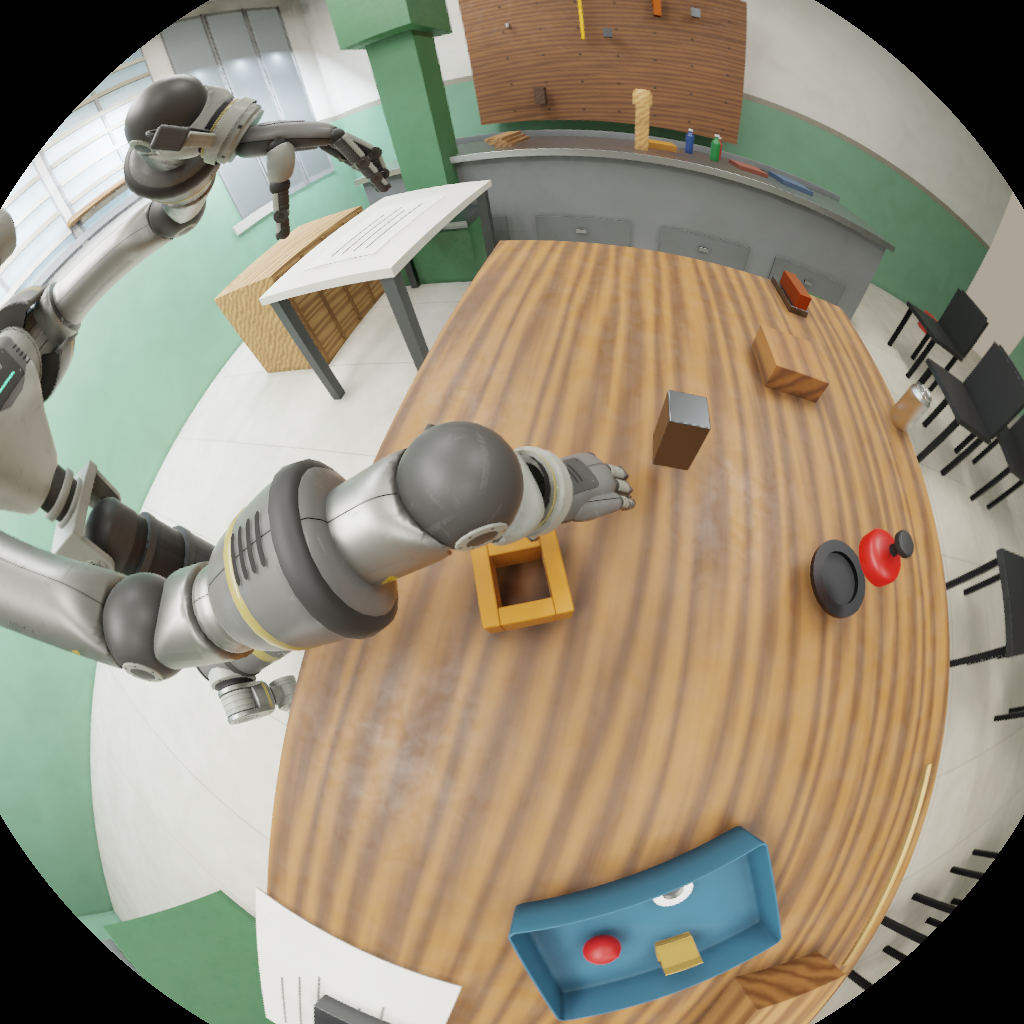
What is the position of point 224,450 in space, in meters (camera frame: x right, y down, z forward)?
(-1.776, -0.380, 1.696)

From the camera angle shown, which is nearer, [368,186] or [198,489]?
[198,489]

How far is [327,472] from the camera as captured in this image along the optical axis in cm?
20.0

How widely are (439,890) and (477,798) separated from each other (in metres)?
0.16

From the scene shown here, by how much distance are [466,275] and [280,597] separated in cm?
249.0

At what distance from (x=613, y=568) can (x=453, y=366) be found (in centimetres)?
45.2

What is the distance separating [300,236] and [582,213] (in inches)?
72.25

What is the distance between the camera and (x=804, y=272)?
1.51m

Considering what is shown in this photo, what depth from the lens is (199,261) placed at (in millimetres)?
1540

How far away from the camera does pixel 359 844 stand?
296 mm

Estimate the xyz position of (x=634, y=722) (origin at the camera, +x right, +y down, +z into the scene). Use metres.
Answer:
(0.141, 0.242, 0.347)

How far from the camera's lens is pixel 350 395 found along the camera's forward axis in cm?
169.5

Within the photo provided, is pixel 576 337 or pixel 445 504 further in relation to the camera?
pixel 576 337

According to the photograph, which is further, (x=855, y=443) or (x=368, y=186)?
(x=368, y=186)

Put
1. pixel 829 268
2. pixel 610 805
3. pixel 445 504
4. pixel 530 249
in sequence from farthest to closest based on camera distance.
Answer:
pixel 829 268, pixel 530 249, pixel 610 805, pixel 445 504

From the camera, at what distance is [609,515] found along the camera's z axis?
46.1 cm

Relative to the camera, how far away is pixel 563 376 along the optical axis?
0.58 metres

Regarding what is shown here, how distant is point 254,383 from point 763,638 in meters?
2.85

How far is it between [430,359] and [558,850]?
2.632ft

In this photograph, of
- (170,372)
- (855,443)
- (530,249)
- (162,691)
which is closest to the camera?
(855,443)

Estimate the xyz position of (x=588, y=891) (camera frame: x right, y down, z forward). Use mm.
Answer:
(90, 447, 244)

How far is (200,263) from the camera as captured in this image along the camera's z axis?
61.35 inches

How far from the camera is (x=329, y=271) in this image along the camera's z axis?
39.63 inches
